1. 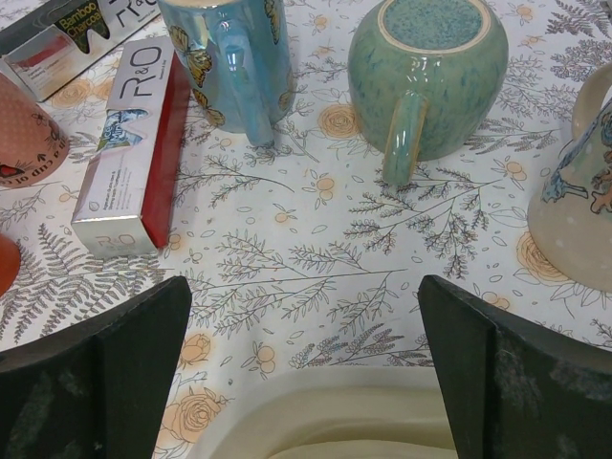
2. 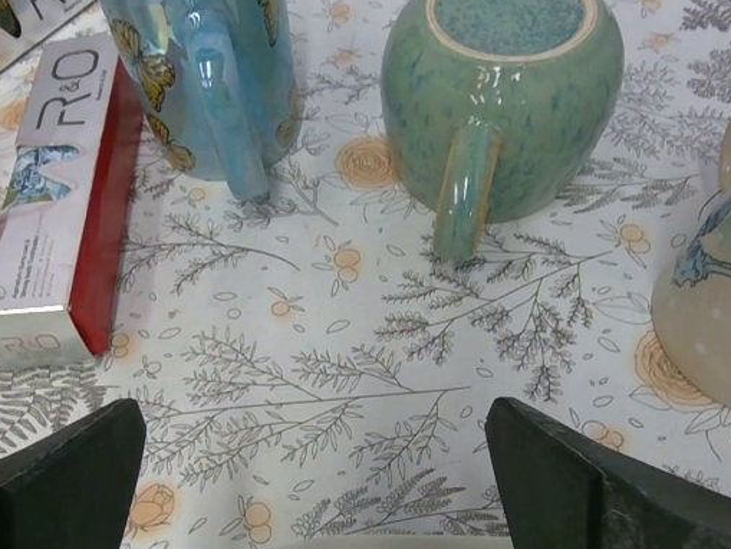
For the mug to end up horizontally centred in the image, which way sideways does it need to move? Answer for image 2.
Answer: right
